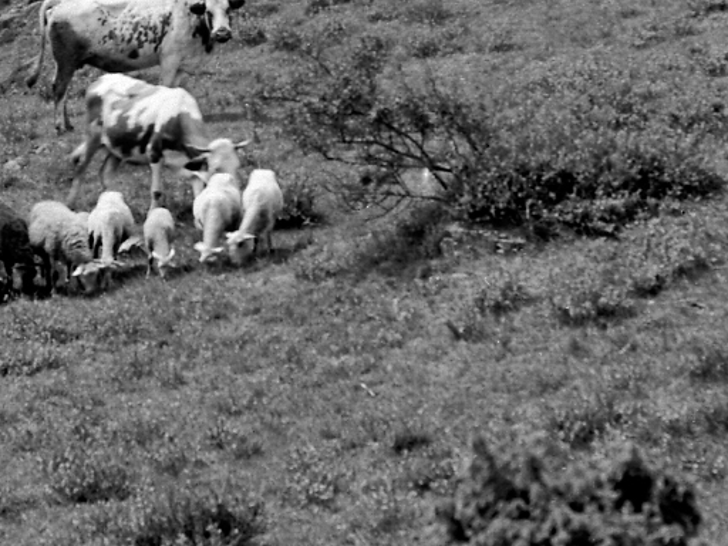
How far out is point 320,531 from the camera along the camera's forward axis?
34.7 feet

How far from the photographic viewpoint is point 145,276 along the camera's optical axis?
18.6 metres

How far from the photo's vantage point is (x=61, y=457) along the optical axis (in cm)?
1241

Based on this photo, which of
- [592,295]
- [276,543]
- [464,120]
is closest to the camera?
[276,543]

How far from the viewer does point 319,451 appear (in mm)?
12034

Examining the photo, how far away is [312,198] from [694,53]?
24.5 ft

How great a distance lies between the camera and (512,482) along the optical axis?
6493mm

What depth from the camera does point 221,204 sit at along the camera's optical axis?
741 inches

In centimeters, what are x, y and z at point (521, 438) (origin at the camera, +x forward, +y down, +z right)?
(677, 73, 67)

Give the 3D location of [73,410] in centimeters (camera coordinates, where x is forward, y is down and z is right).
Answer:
(1383, 129, -272)

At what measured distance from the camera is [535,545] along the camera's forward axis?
6230 millimetres

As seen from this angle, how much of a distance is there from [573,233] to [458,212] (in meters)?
1.42

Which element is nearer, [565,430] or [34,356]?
[565,430]

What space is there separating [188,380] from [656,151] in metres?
6.40

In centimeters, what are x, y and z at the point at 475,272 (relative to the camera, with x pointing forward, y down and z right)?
(1633, -1, 116)

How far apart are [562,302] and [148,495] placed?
194 inches

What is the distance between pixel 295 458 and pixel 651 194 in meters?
7.14

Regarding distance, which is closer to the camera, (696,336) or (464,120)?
(696,336)

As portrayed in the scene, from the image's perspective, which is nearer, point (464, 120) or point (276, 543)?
point (276, 543)

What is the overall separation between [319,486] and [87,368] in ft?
15.7

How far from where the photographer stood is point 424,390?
1325cm

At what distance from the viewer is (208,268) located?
60.8 feet

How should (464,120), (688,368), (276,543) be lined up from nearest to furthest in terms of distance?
(276,543) → (688,368) → (464,120)
